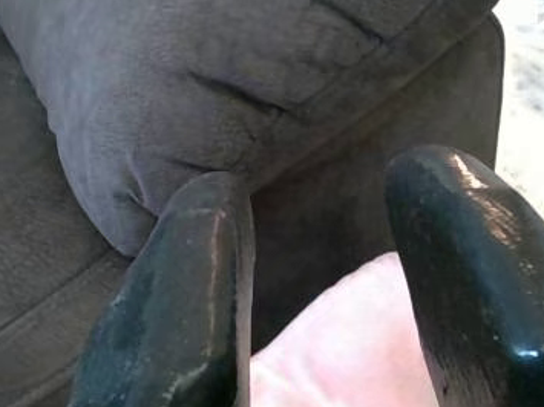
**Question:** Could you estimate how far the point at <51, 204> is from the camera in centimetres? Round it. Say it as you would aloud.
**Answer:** Thirty-four centimetres

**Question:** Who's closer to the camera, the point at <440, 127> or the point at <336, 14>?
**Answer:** The point at <336, 14>

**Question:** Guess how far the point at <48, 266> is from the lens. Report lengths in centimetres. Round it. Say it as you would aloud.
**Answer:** Thirty-two centimetres

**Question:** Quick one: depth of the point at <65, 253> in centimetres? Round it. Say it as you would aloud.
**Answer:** Thirty-three centimetres

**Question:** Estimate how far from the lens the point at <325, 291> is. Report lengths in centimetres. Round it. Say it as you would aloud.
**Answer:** Thirty-seven centimetres

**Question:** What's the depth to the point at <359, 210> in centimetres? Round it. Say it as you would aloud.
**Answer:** Thirty-seven centimetres

